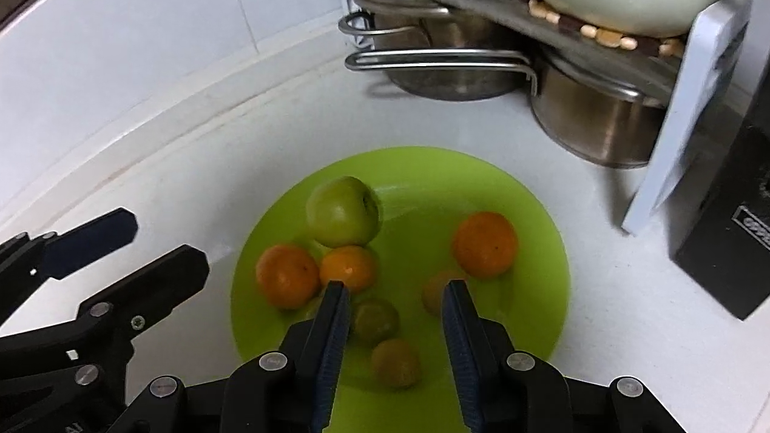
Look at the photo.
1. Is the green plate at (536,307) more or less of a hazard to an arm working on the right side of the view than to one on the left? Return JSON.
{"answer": "more"}
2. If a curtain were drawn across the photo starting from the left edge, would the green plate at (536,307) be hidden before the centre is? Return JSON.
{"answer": "no"}
